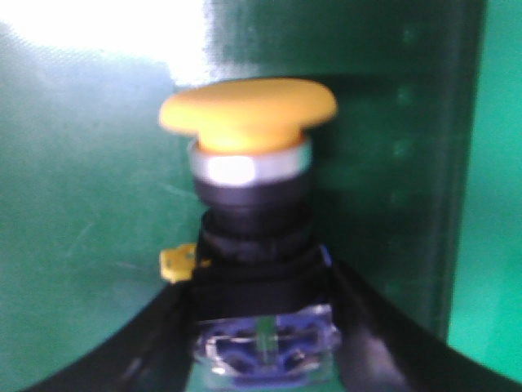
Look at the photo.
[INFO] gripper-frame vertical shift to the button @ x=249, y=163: 1.9 inches up.
